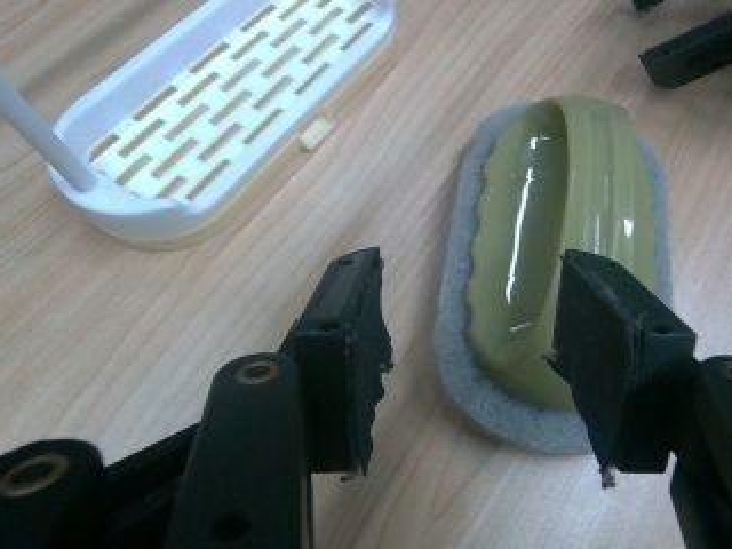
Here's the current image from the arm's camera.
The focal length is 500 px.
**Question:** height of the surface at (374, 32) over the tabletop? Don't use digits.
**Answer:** Fifteen millimetres

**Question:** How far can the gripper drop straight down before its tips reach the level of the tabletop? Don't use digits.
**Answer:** Sixty-nine millimetres

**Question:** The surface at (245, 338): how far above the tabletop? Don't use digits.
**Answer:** Zero millimetres

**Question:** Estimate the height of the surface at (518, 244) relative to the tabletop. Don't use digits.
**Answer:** Thirty-four millimetres

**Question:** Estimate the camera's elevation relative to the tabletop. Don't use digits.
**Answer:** One hundred seventy-five millimetres

